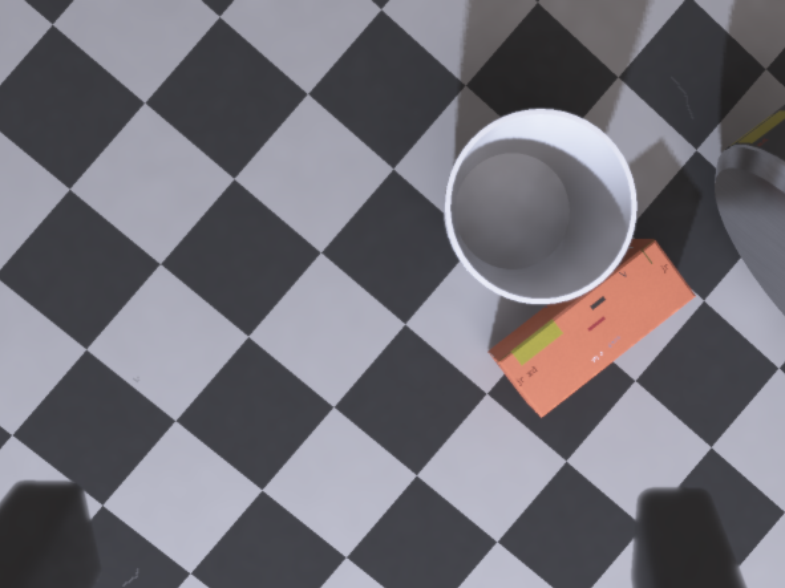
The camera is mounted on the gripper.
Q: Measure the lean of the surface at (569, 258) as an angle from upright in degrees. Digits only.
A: 8
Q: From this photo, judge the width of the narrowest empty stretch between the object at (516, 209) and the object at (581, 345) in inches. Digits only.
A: 0.3
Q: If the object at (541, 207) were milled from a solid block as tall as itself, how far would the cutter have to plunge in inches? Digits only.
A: 2.0
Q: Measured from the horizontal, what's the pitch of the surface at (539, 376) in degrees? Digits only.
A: 0
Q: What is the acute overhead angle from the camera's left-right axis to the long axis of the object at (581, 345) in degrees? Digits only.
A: 38
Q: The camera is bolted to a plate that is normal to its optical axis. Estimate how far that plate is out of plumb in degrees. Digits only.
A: 86
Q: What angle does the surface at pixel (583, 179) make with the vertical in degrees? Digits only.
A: 8
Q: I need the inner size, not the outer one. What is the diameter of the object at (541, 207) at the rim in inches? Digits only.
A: 1.9
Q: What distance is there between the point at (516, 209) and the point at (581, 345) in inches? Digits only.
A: 1.9
